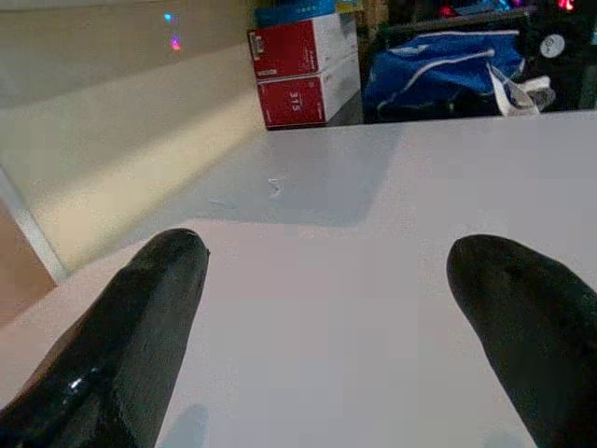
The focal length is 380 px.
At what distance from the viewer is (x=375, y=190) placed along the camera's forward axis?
459mm

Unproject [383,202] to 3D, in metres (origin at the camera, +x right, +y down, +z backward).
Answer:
(0.097, -0.019, -0.428)

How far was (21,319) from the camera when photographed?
14.39 inches

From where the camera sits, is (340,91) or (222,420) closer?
(222,420)

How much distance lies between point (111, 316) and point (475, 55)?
74.8 cm

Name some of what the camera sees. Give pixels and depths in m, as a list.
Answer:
- blue bag (448,70): 0.671 m

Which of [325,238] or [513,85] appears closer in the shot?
[325,238]

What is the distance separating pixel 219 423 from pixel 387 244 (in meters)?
0.209

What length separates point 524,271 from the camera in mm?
75

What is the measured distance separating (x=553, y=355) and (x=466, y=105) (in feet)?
2.355

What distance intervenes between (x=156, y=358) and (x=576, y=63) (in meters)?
1.030

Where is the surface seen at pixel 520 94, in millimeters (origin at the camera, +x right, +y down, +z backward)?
(383, -214, -647)

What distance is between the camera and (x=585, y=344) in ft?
0.198

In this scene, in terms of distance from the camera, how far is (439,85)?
0.689 m

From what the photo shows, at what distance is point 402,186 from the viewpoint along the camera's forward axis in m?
0.456

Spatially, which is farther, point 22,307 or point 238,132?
point 238,132

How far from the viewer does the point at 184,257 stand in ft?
0.275

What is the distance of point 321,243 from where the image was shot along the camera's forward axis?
14.77 inches
